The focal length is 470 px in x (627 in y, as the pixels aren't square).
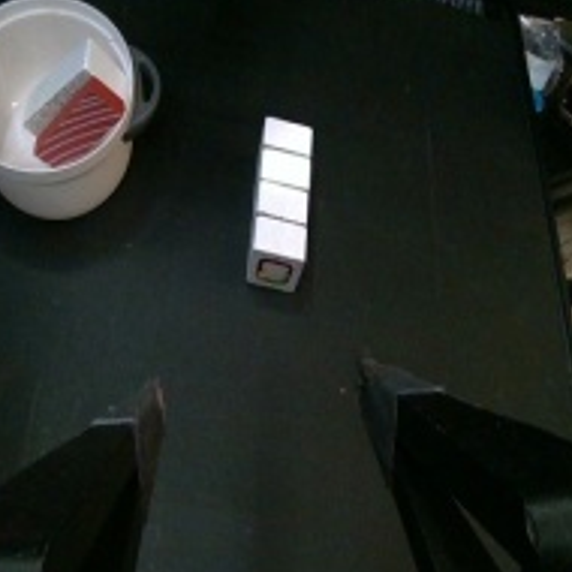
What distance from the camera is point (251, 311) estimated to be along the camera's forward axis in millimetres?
449

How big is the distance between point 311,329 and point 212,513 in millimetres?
157

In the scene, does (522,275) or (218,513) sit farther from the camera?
(522,275)

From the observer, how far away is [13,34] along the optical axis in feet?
1.387

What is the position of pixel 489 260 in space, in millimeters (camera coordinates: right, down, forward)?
(219, -20, 525)

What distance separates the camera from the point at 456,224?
0.532 metres

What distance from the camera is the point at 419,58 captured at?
604 mm

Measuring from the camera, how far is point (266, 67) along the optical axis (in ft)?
1.809

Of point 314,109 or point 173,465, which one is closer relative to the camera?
point 173,465

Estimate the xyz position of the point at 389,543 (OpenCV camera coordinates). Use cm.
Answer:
(9.0, 16.7, 40.5)

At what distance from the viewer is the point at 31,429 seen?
374 millimetres

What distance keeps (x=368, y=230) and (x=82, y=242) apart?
0.943 ft

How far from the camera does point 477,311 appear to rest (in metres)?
0.500

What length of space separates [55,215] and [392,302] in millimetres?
331

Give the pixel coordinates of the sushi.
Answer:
[73, 106]

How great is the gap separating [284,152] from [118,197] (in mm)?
167

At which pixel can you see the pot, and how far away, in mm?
(49, 191), 399 mm

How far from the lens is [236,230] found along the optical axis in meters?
0.474
